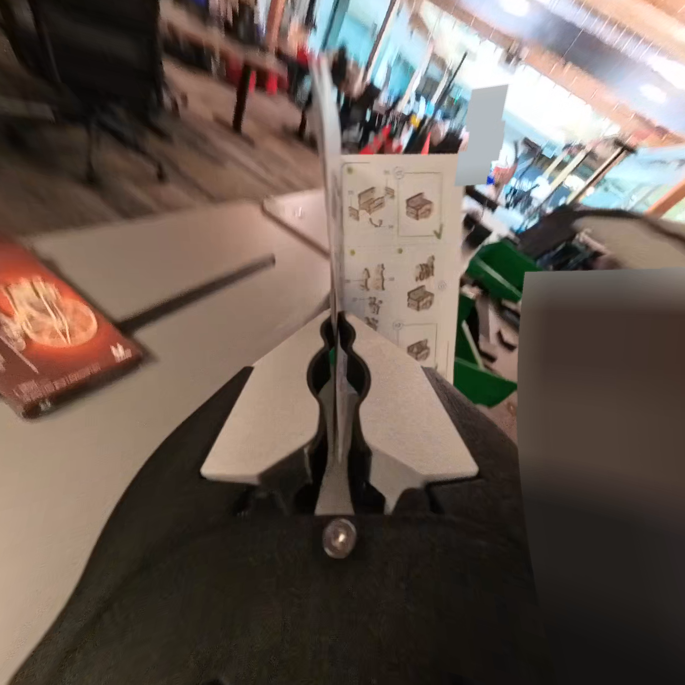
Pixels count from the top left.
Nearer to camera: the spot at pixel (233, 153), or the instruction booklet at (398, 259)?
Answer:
instruction booklet at (398, 259)
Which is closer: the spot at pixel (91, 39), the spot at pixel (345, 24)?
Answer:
spot at pixel (91, 39)
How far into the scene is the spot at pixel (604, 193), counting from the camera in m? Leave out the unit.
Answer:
4.987
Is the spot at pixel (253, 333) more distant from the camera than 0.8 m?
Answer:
no
